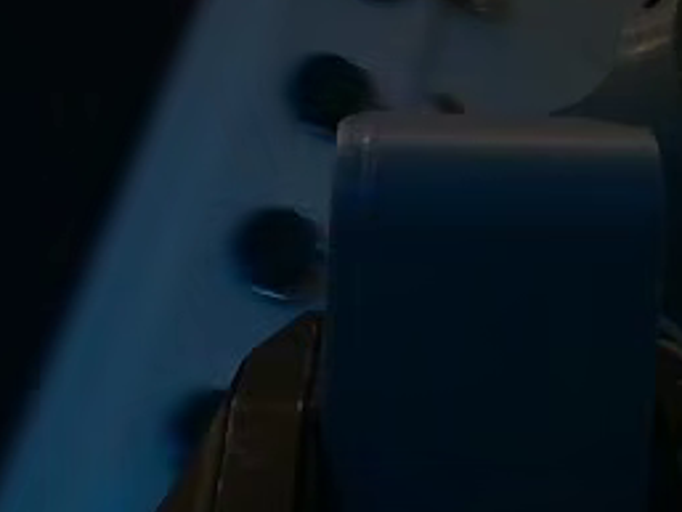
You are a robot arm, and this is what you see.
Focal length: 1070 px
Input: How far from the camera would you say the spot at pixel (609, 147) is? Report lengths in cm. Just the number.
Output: 7.9
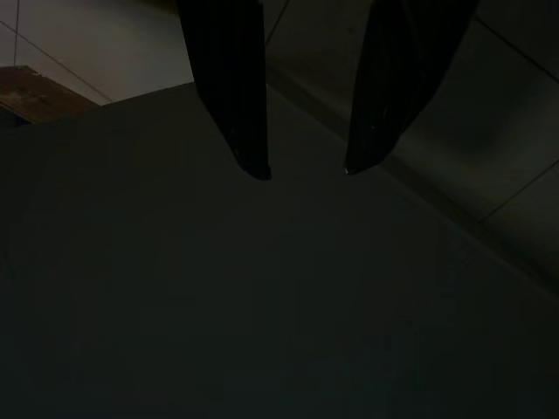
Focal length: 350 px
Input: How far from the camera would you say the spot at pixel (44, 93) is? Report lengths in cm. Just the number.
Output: 83.4
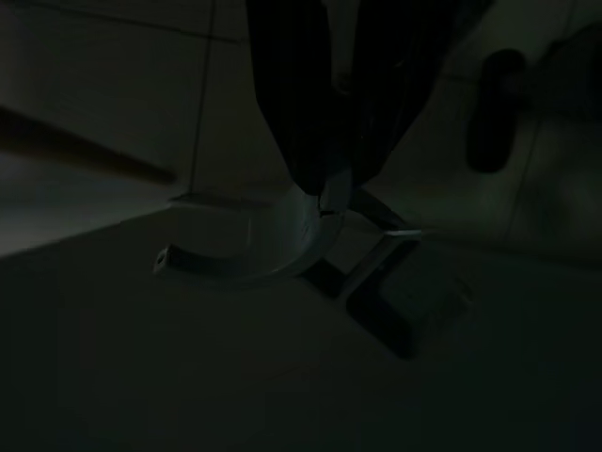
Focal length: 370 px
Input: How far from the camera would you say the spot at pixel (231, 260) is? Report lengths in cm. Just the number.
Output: 12.3
